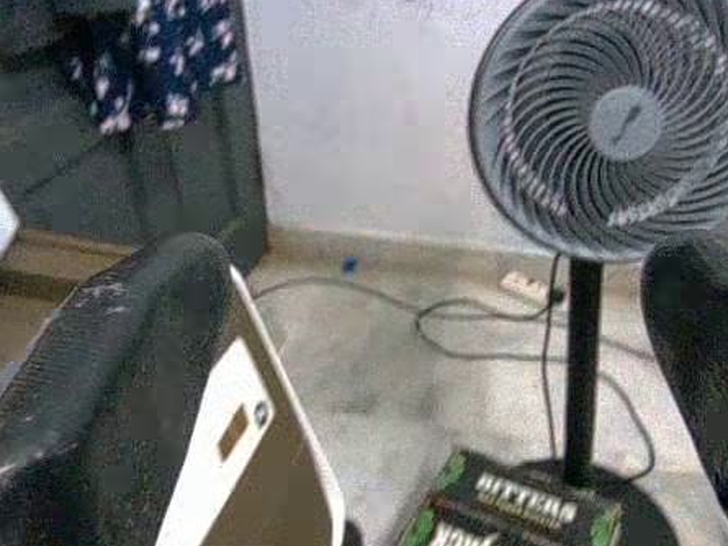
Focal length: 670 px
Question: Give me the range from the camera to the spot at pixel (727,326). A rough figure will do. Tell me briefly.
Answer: Depth: 8 cm.

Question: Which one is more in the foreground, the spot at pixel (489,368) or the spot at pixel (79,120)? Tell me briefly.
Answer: Should be the spot at pixel (79,120).

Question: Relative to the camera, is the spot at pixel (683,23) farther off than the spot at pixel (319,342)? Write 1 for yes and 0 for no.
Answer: 0

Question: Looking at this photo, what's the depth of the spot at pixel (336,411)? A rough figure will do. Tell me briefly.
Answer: I'd say 115 cm.

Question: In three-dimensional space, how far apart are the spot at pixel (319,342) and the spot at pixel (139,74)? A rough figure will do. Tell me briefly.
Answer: Just about 61 cm.

